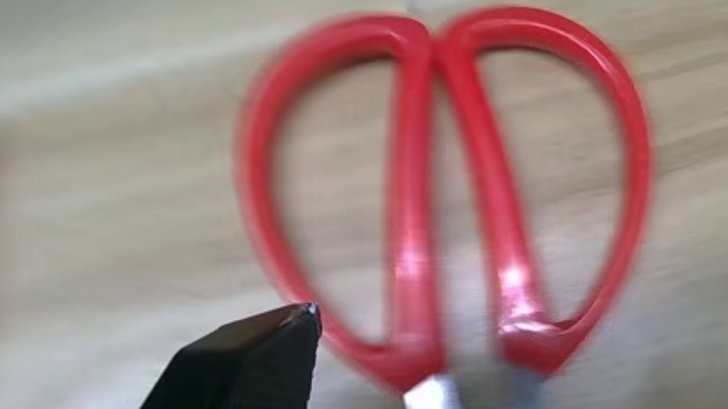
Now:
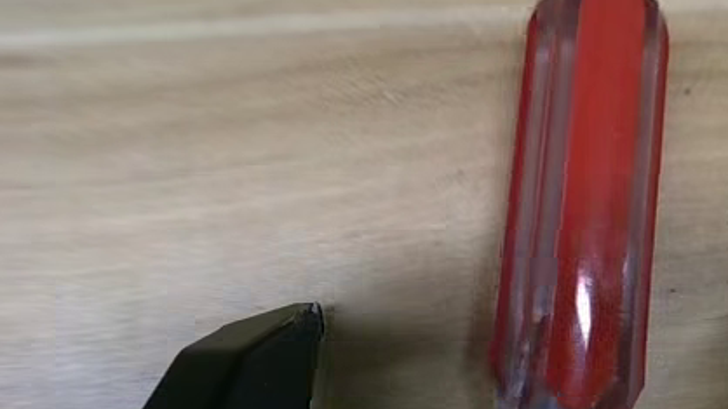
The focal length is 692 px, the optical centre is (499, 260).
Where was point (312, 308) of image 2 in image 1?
on the gripper
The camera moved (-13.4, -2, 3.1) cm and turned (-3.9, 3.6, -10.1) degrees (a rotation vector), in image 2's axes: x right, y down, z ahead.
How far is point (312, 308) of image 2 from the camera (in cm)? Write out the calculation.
Same point in image 1: it moves with the camera, so can't triangulate
Estimated depth ≈ 9.5 cm
